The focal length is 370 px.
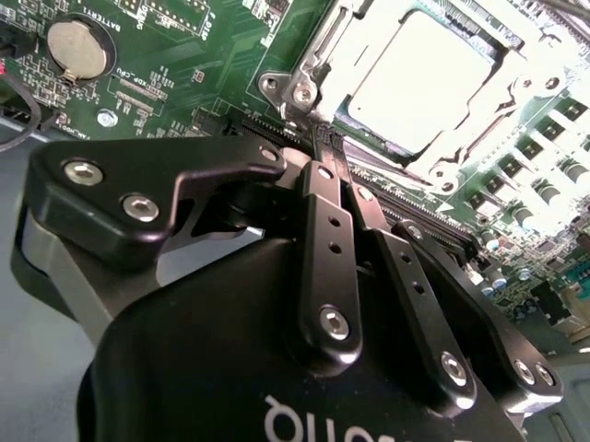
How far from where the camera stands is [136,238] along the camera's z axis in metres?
0.069

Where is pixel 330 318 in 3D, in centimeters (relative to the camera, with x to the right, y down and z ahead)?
(0.7, 1.9, 7.1)

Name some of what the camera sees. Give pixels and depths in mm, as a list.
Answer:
- coin cell battery (79,47): 129 mm
- green motherboard (213,55): 136 mm
- cpu cover (498,102): 140 mm

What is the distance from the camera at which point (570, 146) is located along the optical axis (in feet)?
0.496

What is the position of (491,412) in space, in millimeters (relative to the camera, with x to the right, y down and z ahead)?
(44, 43, 80)

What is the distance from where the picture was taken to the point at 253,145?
11.7 cm

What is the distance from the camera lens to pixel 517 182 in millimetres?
164

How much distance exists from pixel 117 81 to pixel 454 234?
169mm

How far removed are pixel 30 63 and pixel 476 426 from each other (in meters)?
0.183

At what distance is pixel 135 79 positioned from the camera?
0.142 metres

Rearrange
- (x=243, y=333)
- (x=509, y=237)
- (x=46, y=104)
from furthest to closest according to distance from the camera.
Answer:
1. (x=509, y=237)
2. (x=46, y=104)
3. (x=243, y=333)

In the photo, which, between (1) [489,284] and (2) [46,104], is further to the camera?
(1) [489,284]

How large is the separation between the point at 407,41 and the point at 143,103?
0.104 metres

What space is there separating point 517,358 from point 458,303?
21 millimetres

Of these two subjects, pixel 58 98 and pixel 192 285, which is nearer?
pixel 192 285

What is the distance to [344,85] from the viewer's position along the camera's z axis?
13.5 cm

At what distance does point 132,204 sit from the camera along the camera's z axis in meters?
0.073

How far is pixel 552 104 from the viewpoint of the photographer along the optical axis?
147 mm
